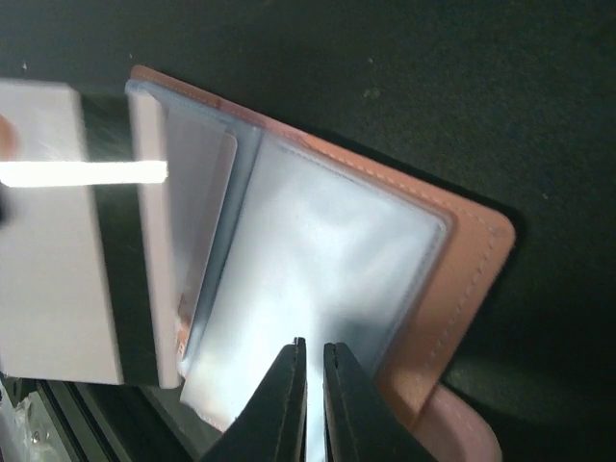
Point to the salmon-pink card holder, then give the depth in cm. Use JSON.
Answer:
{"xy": [462, 279], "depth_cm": 7.9}

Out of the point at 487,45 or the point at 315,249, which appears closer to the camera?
the point at 487,45

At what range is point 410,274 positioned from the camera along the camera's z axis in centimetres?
8.3

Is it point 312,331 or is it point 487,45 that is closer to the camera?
point 487,45

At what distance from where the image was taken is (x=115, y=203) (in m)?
0.091

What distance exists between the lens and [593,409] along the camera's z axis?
68mm

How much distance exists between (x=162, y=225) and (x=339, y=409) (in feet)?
0.197

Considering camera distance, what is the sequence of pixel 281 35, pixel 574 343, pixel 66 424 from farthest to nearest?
pixel 66 424
pixel 281 35
pixel 574 343

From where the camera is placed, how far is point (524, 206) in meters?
0.074

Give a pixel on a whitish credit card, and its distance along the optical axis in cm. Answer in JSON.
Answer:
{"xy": [48, 250], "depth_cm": 9.5}

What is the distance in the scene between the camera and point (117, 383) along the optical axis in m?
0.113

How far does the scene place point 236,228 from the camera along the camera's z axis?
0.389 ft

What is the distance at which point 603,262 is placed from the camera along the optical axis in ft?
0.218

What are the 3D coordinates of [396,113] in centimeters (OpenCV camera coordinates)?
(2.2, -2.9, 9.1)

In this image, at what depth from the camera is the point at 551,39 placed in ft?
0.232

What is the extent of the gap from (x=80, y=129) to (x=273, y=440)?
0.251 ft

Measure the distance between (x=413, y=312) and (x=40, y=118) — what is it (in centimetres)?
9.4

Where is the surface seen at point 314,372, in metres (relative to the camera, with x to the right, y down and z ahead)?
(0.003, 0.038, 0.101)

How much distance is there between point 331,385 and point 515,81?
7.1 centimetres
